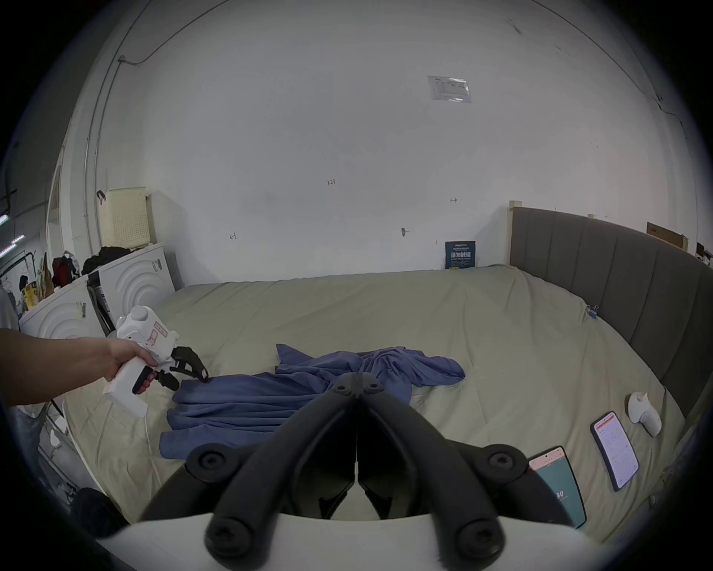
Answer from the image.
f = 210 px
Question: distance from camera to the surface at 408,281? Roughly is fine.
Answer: 85 cm

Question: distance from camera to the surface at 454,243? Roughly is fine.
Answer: 101 cm

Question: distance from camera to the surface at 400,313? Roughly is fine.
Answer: 60 cm

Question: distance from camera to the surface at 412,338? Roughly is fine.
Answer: 48 cm

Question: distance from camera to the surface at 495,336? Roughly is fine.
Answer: 43 cm

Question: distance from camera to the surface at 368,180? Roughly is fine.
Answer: 94 cm

